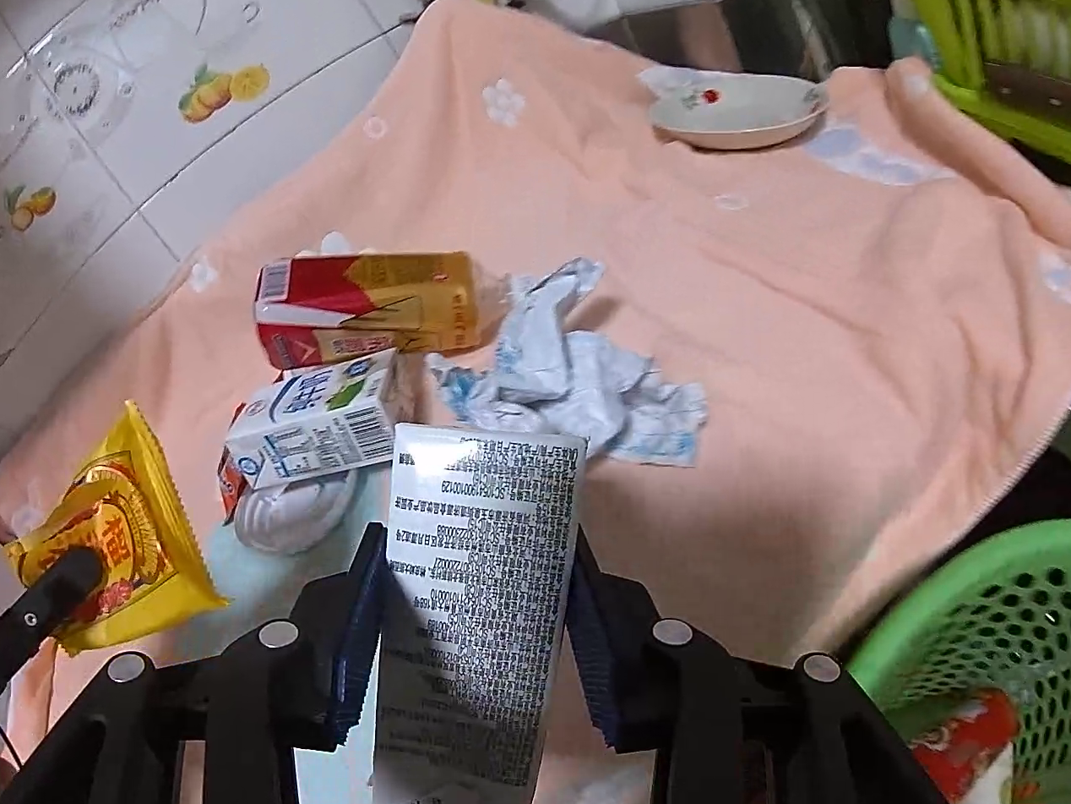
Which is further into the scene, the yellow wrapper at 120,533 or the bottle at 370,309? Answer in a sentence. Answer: Comparing the bottle at 370,309 and the yellow wrapper at 120,533, the more distant object is the bottle.
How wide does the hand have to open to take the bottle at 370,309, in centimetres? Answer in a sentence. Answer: The width of the bottle at 370,309 is 6.1 centimetres.
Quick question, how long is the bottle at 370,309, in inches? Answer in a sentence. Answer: A ruler laid along the bottle at 370,309 would read about 6.4 inches.
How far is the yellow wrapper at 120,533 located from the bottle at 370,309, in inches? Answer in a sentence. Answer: The straight-line distance between the yellow wrapper at 120,533 and the bottle at 370,309 is 7.7 inches.
